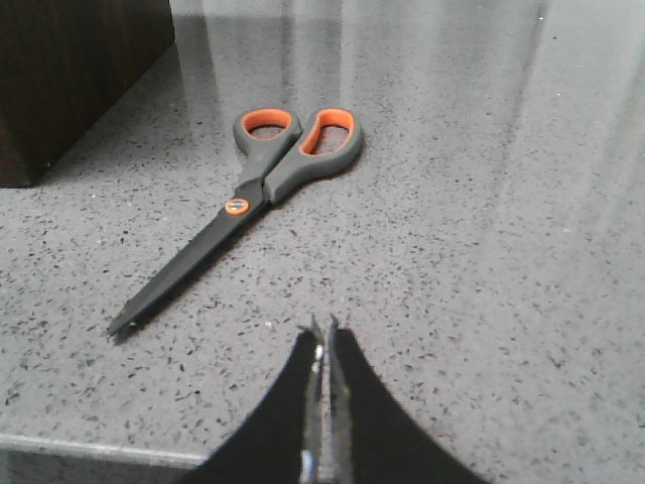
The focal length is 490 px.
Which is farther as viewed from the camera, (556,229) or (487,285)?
(556,229)

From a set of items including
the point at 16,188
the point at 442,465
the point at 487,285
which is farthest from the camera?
the point at 16,188

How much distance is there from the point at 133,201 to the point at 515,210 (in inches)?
7.13

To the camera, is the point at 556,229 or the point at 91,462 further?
the point at 556,229

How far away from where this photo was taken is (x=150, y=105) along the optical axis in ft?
1.066

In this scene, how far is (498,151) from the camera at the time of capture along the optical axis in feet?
0.912

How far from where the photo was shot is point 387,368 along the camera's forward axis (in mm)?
160

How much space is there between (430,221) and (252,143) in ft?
0.344

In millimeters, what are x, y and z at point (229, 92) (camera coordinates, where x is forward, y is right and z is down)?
(346, -68, -97)

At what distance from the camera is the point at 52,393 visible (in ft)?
0.504

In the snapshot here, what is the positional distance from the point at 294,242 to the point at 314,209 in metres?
0.027

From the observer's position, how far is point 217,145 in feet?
0.931

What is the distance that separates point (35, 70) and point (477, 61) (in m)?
0.312

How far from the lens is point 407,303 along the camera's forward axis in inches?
7.21

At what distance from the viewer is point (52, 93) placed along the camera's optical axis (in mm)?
255

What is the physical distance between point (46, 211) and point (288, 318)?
5.26 inches

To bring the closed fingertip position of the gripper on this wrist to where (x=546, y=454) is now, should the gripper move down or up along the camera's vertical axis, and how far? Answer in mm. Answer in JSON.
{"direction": "down", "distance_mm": 30}

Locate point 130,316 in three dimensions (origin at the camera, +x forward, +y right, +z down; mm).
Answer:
(171, -68, 29)

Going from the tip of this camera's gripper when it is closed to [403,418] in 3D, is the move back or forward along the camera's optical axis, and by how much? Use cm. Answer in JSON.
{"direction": "back", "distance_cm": 4.2}

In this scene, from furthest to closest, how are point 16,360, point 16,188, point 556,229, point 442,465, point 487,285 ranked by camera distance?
point 16,188, point 556,229, point 487,285, point 16,360, point 442,465

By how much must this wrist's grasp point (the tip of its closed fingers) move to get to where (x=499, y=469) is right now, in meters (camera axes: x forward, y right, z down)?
(0.017, 0.046, 0.032)

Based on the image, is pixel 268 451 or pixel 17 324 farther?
pixel 17 324

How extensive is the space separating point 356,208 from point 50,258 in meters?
0.133

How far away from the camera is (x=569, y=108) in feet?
1.066

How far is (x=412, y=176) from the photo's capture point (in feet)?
0.843

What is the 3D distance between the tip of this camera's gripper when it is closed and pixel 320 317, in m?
0.060

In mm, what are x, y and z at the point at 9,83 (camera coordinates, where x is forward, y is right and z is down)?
(223, -142, -66)
